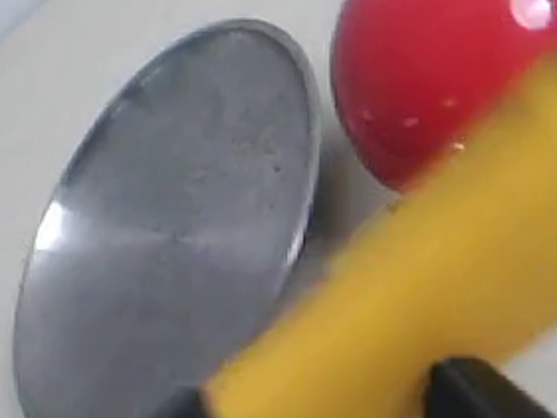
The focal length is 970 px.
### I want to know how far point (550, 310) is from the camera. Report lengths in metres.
I'd say 0.121 m.

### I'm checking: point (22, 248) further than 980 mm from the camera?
no

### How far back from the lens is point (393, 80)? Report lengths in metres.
Close to 0.263 m.

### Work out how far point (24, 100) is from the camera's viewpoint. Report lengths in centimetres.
Depth: 61.9 cm.

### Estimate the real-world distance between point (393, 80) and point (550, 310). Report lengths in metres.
The distance is about 0.149 m.

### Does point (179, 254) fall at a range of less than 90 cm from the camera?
yes

